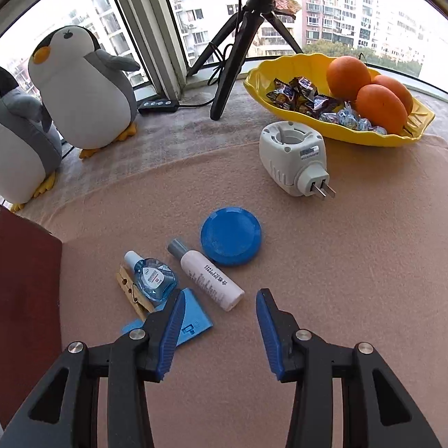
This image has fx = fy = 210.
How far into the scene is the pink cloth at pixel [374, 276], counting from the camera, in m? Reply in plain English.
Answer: The pink cloth at pixel [374, 276] appears at a camera distance of 0.15 metres.
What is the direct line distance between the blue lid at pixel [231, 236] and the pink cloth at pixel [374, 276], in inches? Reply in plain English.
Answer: Measured point to point, the blue lid at pixel [231, 236] and the pink cloth at pixel [374, 276] are 5 inches apart.
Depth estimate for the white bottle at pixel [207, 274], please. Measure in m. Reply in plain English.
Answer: From where the picture was taken, the white bottle at pixel [207, 274] is about 0.16 metres away.
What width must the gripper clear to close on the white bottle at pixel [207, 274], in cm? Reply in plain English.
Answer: The white bottle at pixel [207, 274] measures 2 centimetres across.
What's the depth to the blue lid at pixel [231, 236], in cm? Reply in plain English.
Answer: The range from the camera to the blue lid at pixel [231, 236] is 17 centimetres.
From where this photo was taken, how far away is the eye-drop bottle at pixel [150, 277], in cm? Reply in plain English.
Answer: Along the camera's viewing axis, the eye-drop bottle at pixel [150, 277] is 16 centimetres out.
